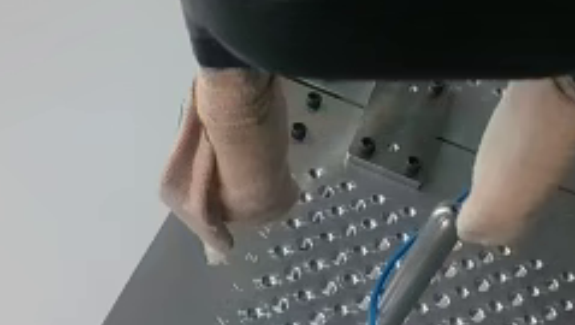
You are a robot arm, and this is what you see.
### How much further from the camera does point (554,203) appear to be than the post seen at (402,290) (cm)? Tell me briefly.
20.4 cm, approximately.

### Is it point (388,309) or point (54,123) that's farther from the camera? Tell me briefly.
Probably point (54,123).

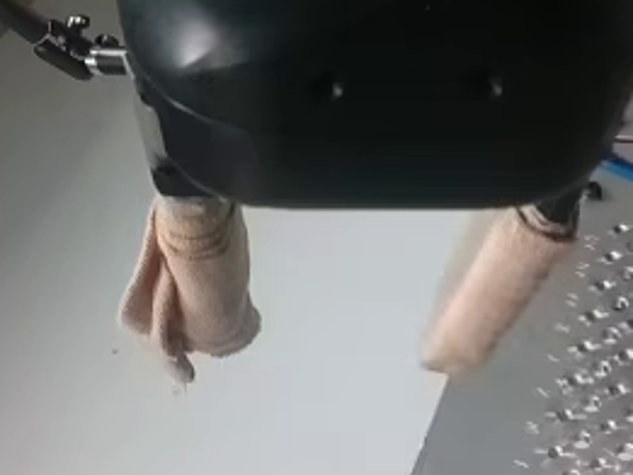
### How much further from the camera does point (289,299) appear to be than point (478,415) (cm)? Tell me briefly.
99.5 cm, approximately.

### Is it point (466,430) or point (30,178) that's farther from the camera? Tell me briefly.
Probably point (30,178).

